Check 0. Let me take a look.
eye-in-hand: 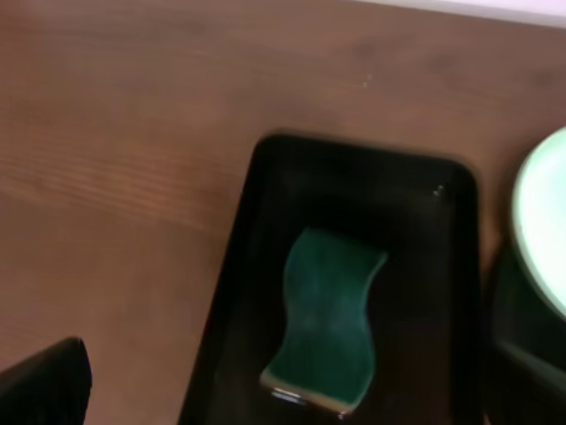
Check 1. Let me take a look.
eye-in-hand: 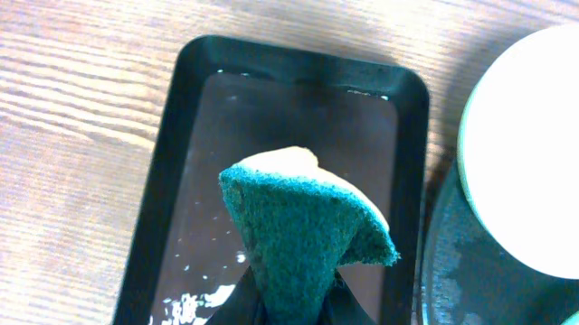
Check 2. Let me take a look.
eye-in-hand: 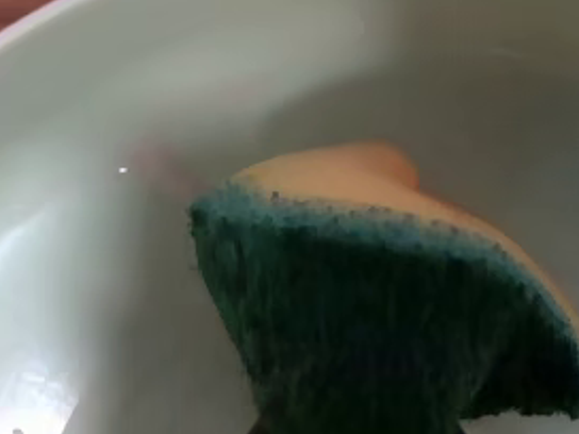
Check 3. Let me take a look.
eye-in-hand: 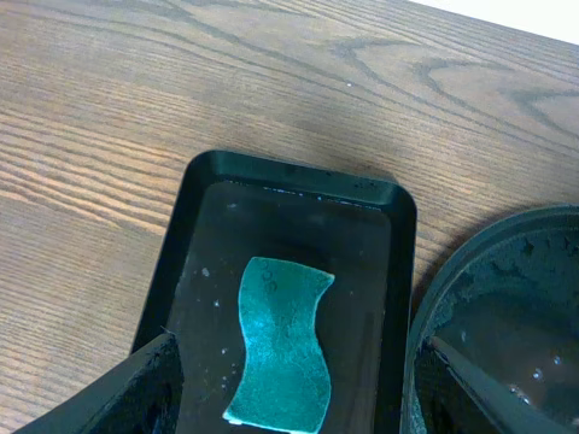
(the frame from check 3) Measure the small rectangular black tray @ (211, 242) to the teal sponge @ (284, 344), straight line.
10.7 centimetres
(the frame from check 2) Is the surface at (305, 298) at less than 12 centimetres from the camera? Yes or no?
Yes
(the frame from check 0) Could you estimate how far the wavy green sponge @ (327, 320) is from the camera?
28.3 centimetres
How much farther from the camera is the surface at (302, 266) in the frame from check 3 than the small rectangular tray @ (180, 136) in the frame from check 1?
6.5 centimetres
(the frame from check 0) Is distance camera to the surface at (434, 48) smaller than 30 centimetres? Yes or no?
No
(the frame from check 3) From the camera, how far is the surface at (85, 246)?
32.6 centimetres
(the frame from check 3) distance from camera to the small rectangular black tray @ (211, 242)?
33.0 centimetres
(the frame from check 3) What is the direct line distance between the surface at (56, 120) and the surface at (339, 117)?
26.7 centimetres
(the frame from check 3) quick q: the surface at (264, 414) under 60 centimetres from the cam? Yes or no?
Yes
